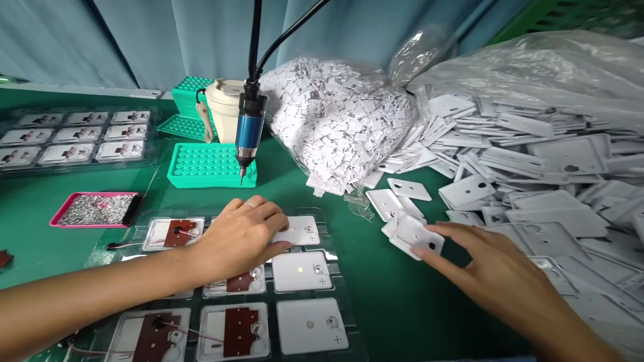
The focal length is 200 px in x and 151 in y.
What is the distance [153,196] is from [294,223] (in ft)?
0.747

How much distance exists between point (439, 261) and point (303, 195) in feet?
0.653

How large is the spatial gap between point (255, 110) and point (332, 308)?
306 mm

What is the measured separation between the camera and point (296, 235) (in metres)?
0.285

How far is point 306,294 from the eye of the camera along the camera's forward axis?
0.244 metres

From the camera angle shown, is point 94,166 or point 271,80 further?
point 271,80

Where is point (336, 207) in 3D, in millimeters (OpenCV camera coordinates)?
(22, 59, 358)

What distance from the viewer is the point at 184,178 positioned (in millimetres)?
254

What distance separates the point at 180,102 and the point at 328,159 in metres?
0.354

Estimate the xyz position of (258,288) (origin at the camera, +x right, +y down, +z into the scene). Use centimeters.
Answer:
(-7.3, 16.8, 23.2)

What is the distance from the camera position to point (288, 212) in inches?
12.33

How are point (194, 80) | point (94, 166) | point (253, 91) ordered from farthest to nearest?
point (194, 80) > point (94, 166) > point (253, 91)

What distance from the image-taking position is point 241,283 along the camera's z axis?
0.742 feet

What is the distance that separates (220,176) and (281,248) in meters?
0.159

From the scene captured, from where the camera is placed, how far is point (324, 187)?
14.61 inches

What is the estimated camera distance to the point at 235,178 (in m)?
0.284

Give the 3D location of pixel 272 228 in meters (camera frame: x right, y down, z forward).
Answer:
(-0.053, 0.069, 0.216)

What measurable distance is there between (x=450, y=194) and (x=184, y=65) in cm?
67.0

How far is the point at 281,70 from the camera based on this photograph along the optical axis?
35.3cm

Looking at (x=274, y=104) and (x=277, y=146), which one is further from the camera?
(x=277, y=146)

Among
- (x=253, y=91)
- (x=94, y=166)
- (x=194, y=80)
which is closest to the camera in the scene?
(x=253, y=91)

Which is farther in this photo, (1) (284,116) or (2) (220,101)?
(1) (284,116)

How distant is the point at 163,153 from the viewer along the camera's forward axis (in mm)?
314
